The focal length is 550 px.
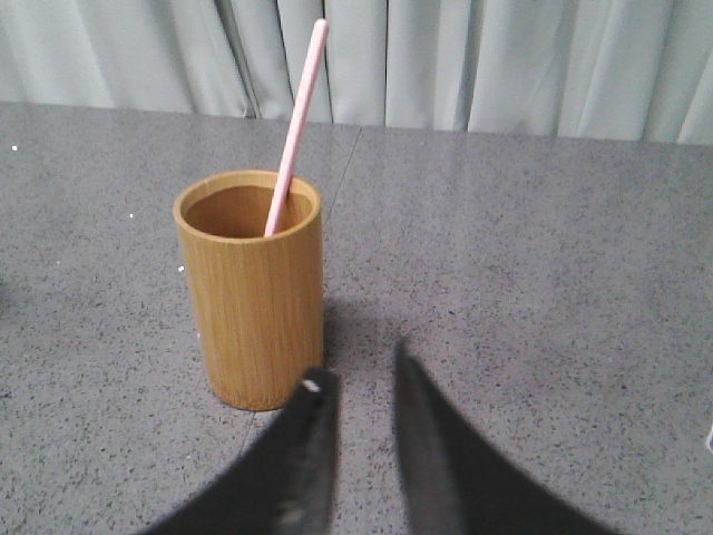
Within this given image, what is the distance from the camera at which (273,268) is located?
29.3cm

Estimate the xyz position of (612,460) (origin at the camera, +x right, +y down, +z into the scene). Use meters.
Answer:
(0.152, 0.121, 0.324)

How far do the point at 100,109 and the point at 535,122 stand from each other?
59.0 cm

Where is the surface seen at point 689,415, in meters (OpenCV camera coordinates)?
(0.213, 0.102, 0.351)

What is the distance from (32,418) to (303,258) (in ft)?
0.676

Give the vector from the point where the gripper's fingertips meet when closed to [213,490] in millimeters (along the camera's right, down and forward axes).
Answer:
(-21, -2, -46)

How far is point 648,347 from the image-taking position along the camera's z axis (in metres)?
0.399

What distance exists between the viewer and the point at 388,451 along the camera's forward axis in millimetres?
328

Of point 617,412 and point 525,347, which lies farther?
point 525,347

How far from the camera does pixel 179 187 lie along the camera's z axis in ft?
1.951

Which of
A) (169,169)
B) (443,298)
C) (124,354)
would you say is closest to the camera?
(124,354)

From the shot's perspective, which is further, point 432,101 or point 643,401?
point 432,101

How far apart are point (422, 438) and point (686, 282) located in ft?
1.522

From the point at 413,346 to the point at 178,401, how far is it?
0.543ft

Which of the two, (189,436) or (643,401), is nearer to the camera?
(189,436)

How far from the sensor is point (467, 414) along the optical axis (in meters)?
0.351

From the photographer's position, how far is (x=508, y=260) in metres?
0.487

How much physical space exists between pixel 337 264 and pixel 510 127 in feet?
1.181

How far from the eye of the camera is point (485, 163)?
64.3 cm

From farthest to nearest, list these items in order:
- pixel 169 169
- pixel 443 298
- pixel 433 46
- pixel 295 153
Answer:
1. pixel 433 46
2. pixel 169 169
3. pixel 443 298
4. pixel 295 153

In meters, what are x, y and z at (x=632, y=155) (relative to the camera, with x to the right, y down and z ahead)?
(0.333, -0.118, 0.660)

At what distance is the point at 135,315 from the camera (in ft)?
1.398

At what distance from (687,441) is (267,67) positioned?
60.0 cm

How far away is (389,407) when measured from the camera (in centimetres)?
35.5

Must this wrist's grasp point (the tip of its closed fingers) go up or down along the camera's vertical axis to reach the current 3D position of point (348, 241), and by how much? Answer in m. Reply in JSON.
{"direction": "up", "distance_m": 0.044}

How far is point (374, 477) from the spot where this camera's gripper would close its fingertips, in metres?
0.220

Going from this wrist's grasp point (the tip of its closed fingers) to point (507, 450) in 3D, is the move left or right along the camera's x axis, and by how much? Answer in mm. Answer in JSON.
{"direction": "right", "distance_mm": 89}
